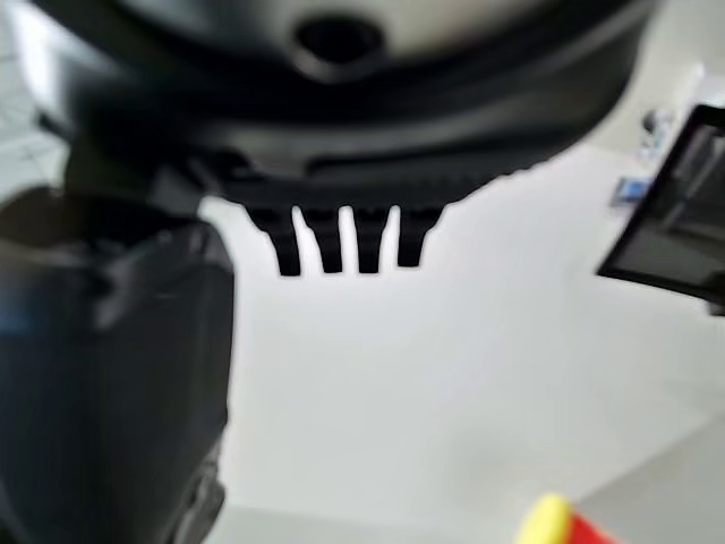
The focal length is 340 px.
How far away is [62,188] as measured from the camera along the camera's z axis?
6.0 centimetres

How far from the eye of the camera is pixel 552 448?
63.3 centimetres

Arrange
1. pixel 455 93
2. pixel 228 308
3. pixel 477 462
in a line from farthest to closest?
pixel 477 462, pixel 228 308, pixel 455 93

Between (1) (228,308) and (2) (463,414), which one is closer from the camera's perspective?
(1) (228,308)

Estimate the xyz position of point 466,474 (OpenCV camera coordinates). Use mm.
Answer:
(188, 343, 614)

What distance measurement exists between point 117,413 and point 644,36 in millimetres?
115

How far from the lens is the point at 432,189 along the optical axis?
0.077 m

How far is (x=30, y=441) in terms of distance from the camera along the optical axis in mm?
61

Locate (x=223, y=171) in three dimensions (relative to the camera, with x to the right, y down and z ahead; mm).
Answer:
(-26, -21, 65)

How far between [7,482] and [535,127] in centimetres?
13.4

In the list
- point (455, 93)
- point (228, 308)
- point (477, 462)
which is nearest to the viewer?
point (455, 93)

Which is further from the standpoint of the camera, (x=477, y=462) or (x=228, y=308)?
(x=477, y=462)

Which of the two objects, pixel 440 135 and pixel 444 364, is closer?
pixel 440 135

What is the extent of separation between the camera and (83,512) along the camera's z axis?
0.240 feet

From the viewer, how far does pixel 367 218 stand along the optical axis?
102 mm

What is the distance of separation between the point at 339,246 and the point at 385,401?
595 millimetres

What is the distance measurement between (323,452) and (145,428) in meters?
0.612

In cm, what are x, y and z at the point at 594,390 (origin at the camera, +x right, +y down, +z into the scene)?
(46.1, 21.2, 67.7)

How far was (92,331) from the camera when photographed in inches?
2.26

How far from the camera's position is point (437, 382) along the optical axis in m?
0.674

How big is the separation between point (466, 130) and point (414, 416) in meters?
0.653

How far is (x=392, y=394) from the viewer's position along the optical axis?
662mm

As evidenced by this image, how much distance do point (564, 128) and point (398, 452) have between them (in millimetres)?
655
